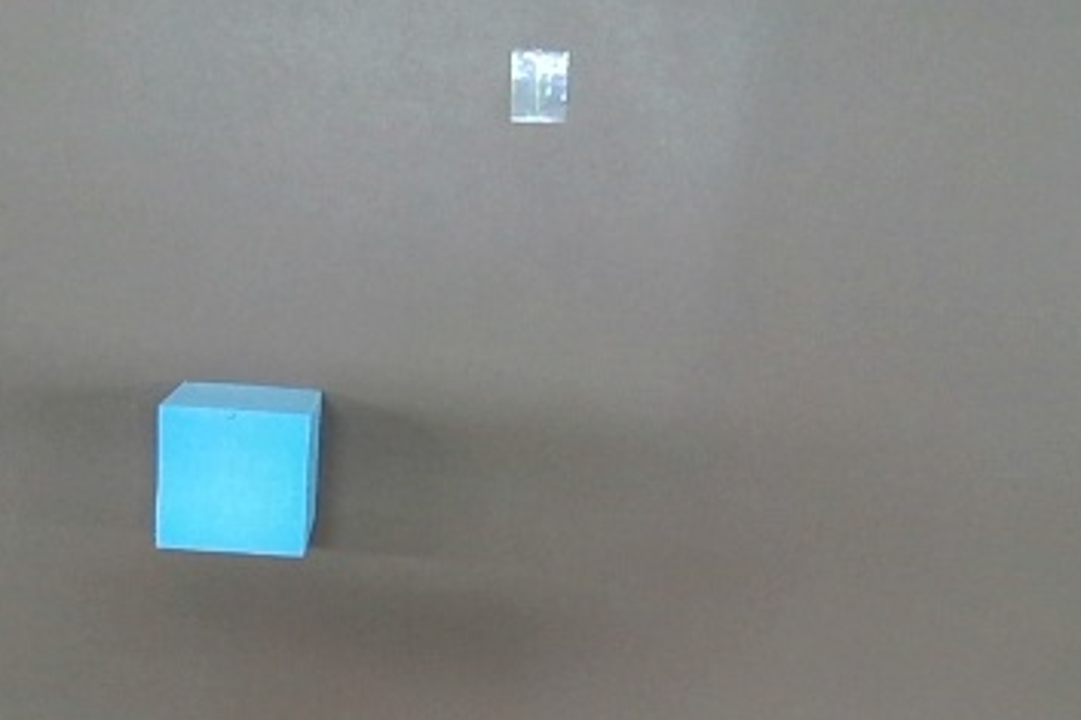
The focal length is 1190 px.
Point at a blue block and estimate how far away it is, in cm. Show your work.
Pixel: (237, 445)
Edge pixels: (233, 553), (241, 388)
Span in pixels = √((241 - 233)² + (553 - 388)²) = 165 px
True span ≈ 6.9 cm
Depth = focal length · true span / span in pixels = 1190 · 6.9 / 165 = 49.8 cm
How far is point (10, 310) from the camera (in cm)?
52.3
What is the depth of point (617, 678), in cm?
57.2
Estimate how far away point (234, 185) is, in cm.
51.4
